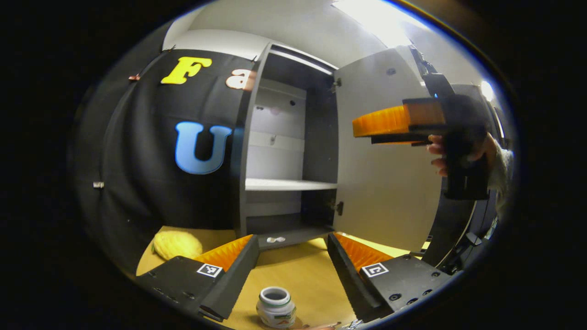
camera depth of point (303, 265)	17 inches
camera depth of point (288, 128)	28 inches
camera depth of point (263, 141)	26 inches
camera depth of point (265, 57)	14 inches
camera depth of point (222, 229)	26 inches
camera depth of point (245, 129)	14 inches
